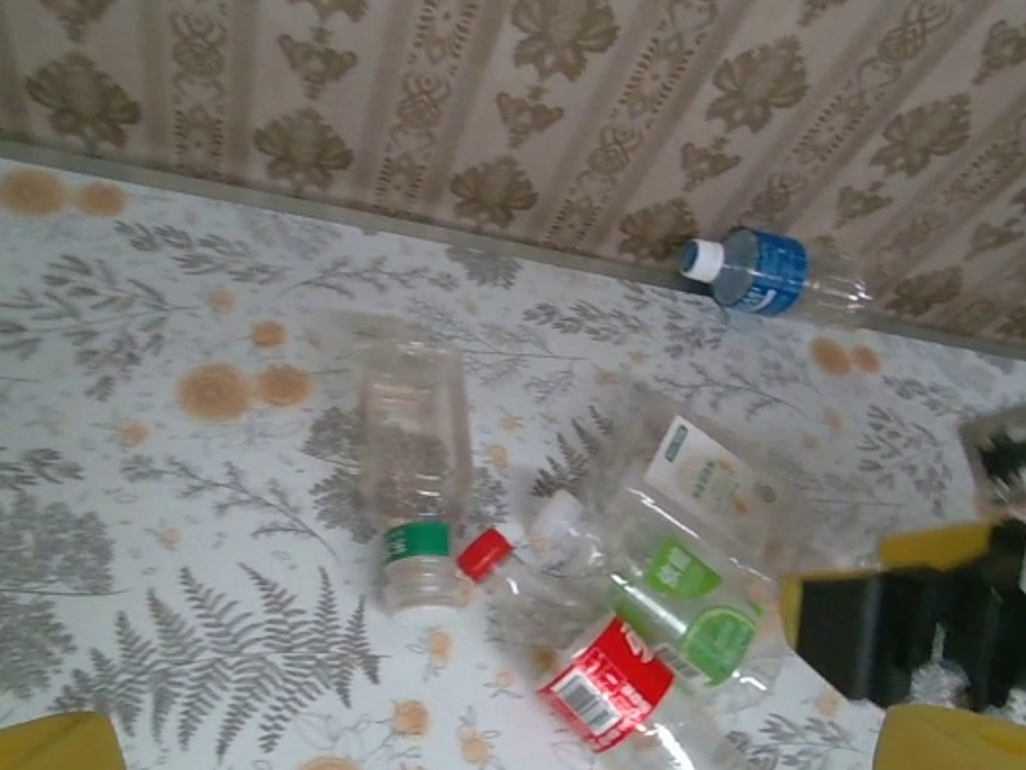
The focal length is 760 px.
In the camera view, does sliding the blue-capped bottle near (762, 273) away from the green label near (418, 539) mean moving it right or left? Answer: right
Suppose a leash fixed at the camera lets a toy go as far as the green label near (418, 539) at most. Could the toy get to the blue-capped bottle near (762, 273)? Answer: no
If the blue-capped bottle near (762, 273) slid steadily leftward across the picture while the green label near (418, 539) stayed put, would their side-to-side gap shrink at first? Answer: yes
